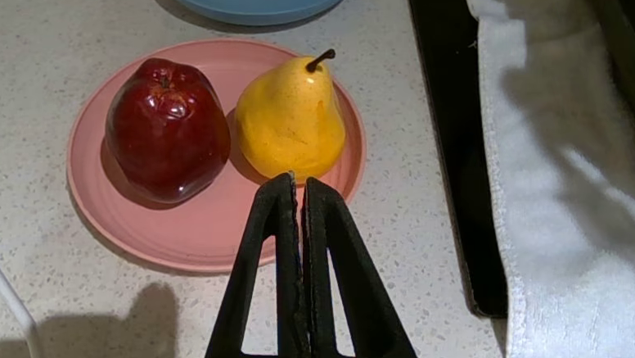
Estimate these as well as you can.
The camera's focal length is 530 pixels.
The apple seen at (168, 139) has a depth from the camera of 304 millimeters.
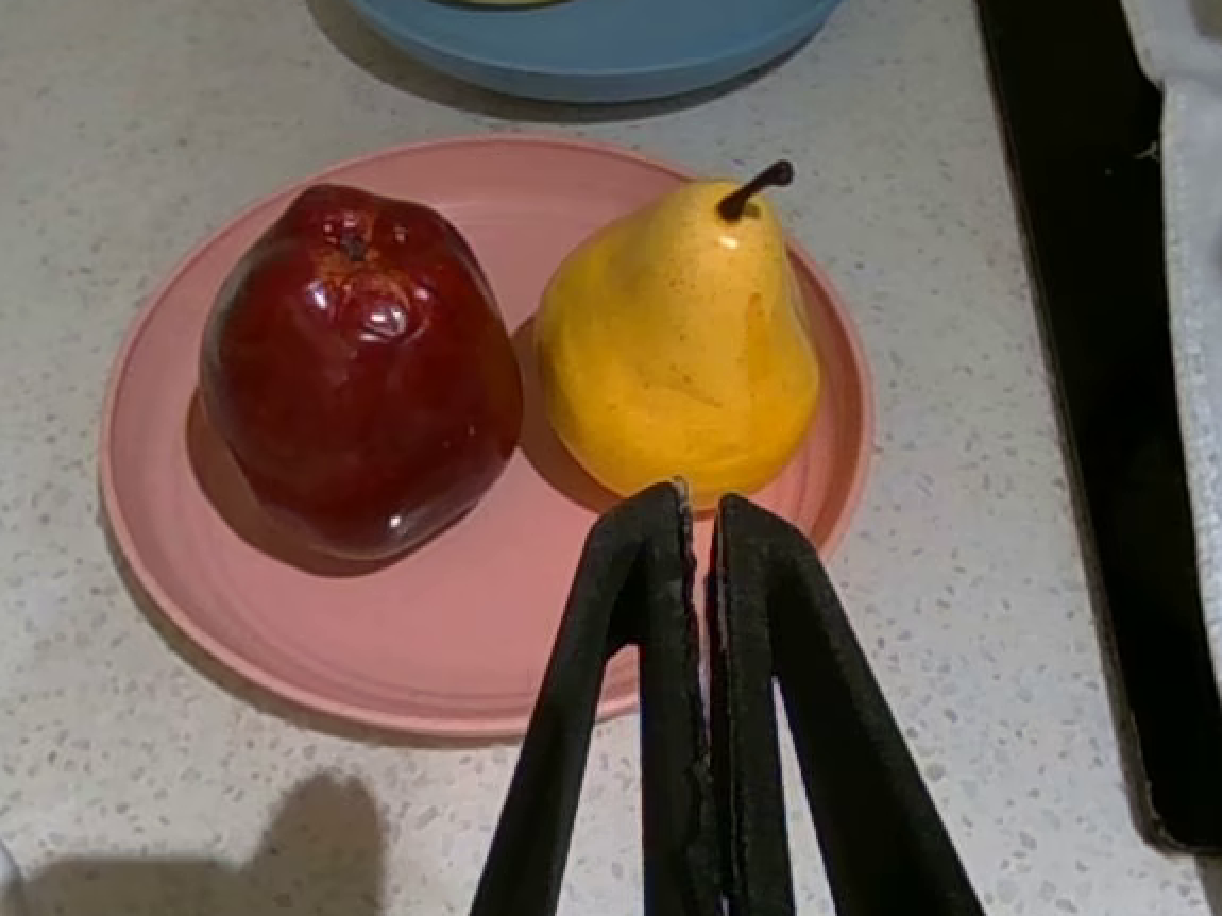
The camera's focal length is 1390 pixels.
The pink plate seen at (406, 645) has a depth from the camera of 352 millimeters.
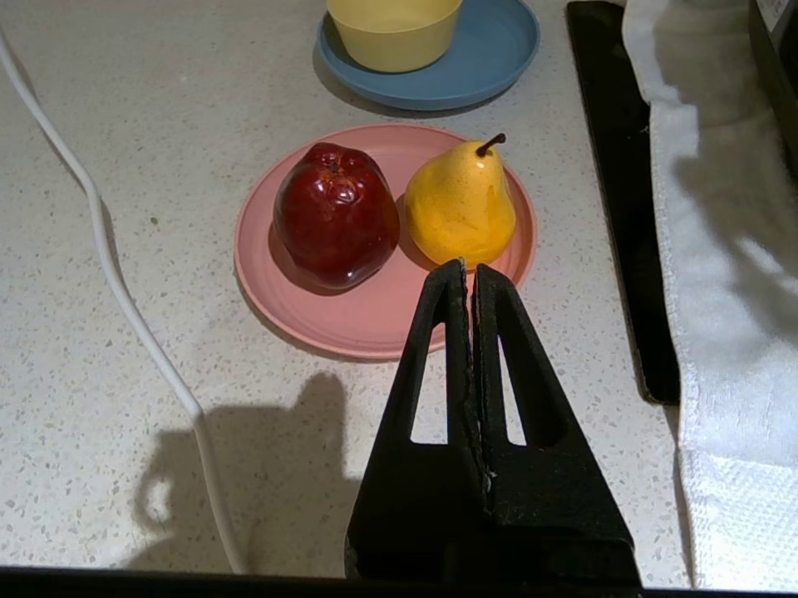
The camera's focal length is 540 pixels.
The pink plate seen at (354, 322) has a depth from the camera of 352 millimeters.
